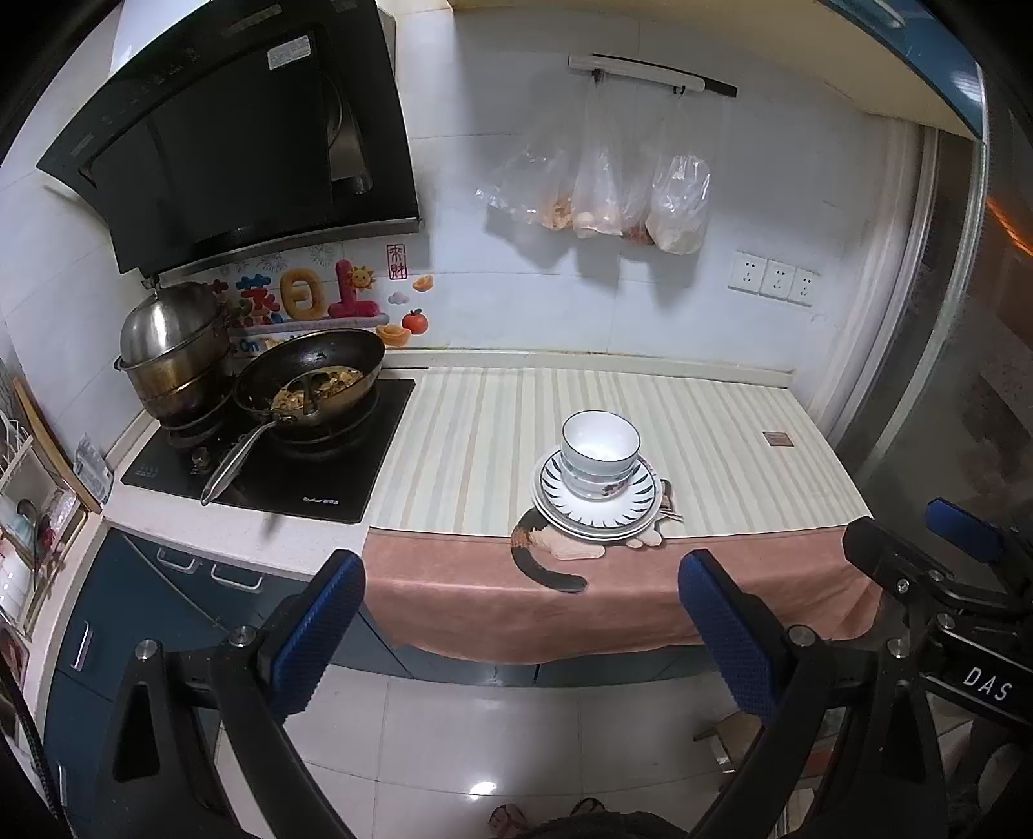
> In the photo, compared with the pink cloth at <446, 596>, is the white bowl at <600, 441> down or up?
up
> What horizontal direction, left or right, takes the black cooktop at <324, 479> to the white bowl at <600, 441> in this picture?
right
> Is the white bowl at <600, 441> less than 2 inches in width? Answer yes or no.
no
